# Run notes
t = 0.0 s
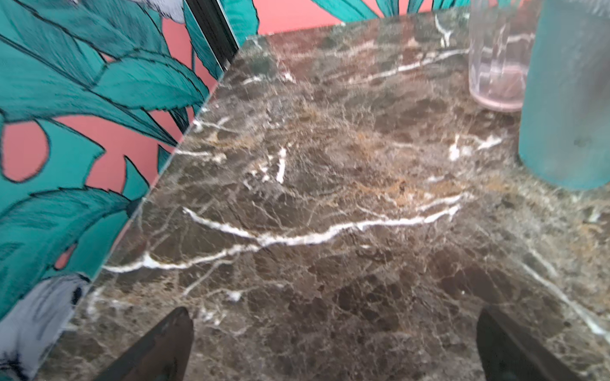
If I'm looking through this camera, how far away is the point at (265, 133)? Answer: around 298 mm
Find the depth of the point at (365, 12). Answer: around 380 mm
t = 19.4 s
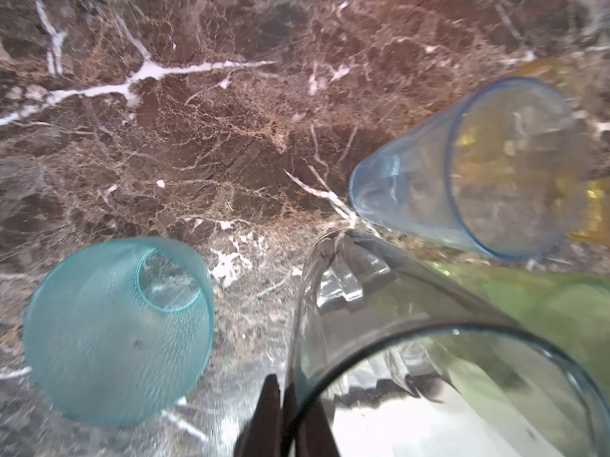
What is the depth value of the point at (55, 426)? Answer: around 220 mm
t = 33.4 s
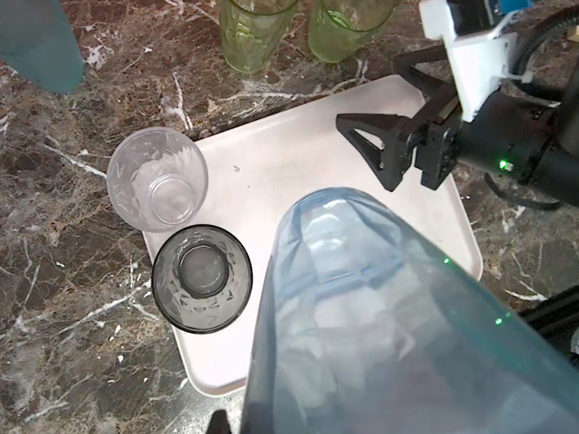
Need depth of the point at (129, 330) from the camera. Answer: around 417 mm
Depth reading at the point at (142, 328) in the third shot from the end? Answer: around 219 mm
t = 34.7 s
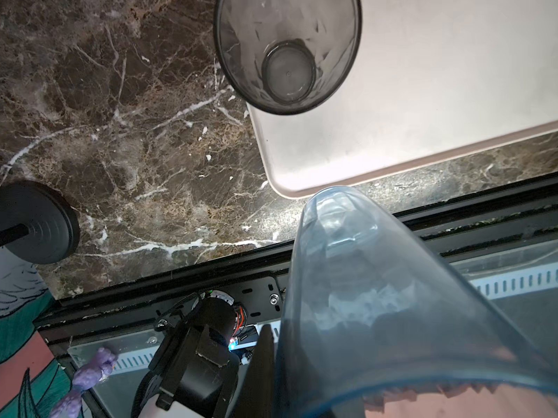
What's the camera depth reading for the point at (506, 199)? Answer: around 293 mm
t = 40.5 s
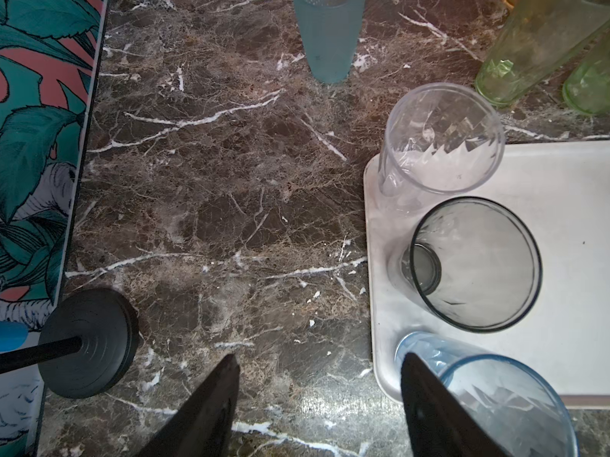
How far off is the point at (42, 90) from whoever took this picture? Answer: around 385 mm
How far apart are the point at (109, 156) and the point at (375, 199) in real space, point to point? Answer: around 370 mm
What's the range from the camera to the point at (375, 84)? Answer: around 348 mm
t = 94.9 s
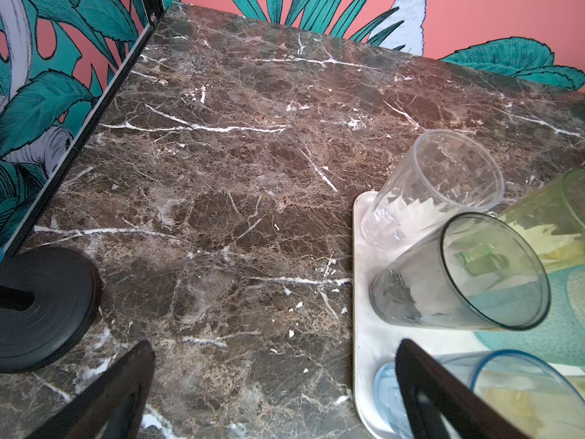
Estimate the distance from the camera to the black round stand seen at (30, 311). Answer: around 223 mm
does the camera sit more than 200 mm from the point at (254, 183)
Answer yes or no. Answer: yes
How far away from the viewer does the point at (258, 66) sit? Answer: around 460 mm
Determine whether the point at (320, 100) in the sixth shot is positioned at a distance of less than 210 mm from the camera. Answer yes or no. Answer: no
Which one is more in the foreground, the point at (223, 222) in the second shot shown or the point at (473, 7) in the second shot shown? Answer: the point at (223, 222) in the second shot shown
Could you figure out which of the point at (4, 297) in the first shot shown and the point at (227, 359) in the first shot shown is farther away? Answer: the point at (4, 297) in the first shot shown
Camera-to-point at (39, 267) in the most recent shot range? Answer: around 241 mm
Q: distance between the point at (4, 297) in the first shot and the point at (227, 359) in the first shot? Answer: around 197 mm
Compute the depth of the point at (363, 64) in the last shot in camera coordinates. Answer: around 521 mm
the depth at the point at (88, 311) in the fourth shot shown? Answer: around 381 mm
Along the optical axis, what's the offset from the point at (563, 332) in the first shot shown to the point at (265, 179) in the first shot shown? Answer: around 119 mm
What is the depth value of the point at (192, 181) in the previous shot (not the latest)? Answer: around 352 mm
